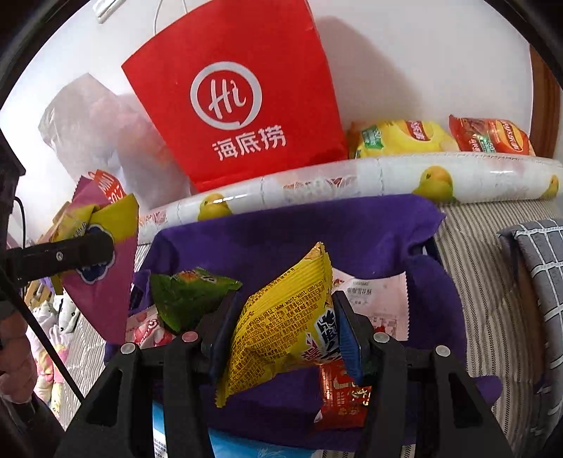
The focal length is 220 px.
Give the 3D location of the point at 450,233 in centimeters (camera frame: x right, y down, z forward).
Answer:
(17.7, -0.7, 18.3)

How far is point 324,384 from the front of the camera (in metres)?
0.118

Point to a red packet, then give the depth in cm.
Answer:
(338, 395), 10.9 cm

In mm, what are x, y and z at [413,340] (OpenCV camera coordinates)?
(94, 74, 127)

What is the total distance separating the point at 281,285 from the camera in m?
0.094

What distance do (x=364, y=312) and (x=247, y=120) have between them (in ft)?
0.722

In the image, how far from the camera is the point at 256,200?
0.227 meters

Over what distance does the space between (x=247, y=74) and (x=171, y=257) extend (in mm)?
241

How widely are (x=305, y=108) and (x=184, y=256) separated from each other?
0.231 metres

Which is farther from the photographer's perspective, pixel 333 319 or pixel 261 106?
pixel 261 106

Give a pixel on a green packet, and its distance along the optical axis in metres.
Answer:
(183, 299), 0.178 metres

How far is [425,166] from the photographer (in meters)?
0.173

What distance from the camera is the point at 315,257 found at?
0.104m

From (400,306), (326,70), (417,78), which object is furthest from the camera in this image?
(417,78)

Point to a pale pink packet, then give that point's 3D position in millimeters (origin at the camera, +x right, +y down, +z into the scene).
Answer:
(373, 299), at (65, 44, 147)

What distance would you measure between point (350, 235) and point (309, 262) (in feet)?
0.364

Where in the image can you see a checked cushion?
[538, 282]

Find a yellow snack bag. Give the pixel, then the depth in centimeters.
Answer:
(282,328), 8.2 centimeters

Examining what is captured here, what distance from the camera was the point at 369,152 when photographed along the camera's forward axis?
0.775 ft

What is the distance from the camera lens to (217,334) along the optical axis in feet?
0.257

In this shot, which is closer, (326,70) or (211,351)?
(211,351)

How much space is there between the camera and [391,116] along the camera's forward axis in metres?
0.281
